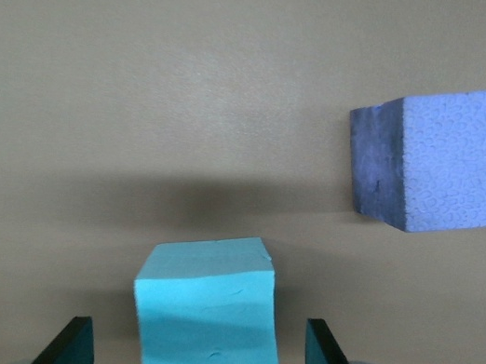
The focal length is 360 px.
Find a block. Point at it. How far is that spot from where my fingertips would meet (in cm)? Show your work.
Where the fingertips would meet: at (200, 326), depth ≈ 16.4 cm
Block: at (205, 293), depth ≈ 15.8 cm
Ahead = object depth − fingertip depth = 15.8 − 16.4 = -0.6 cm
Right of the fingertips ≈ 0.2 cm
Down from the fingertips ≈ -1.7 cm
Distance = √(ahead² + right² + down²) = √((-0.6)² + 0.2² + (-1.7)²) = 1.8 cm
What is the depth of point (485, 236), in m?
0.219
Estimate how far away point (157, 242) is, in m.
0.213
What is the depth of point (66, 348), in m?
0.124
